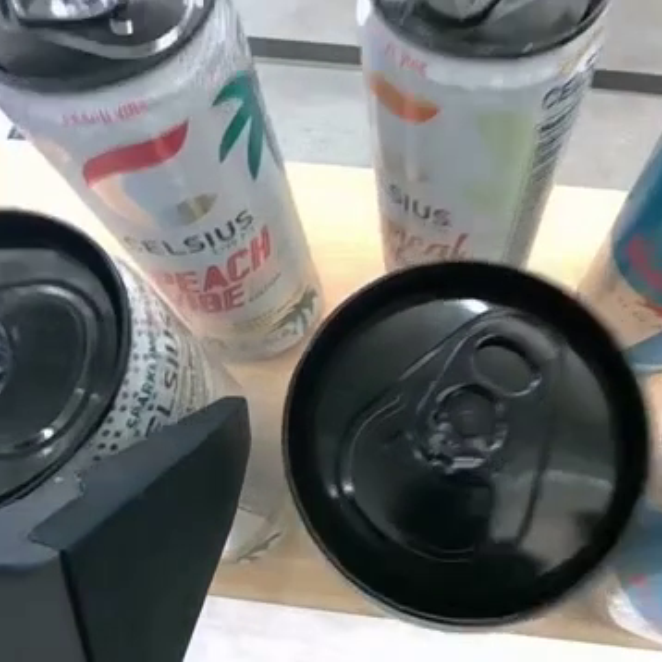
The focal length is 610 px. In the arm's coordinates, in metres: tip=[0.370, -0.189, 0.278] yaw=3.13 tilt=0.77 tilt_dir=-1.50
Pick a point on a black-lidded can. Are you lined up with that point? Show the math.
Black-lidded can: at (465, 426)
Where the gripper would land if lowered vertically: (469, 431)
Offset right in the image ≈ -0.001 m
Offset up in the image ≈ -0.004 m
Image right, in the arm's axes = (cos(yaw), sin(yaw)) = (cos(3.13), sin(3.13)) = (-1.000, 0.012)
Image up, in the arm's axes = (-sin(yaw), cos(yaw)) = (-0.012, -1.000)
Move = offset right * image right + offset up * image up = -0.001 * (-1.000, 0.012) + (-0.004) * (-0.012, -1.000) = (0.001, 0.004) m
New position = tip + move = (0.370, -0.189) + (0.001, 0.004) = (0.371, -0.185) m
Distance to move = sqrt(0.001^2 + 0.004^2) = 0.004 m
Lined up (within 0.02 m)? 0.004 < 0.02, so yes
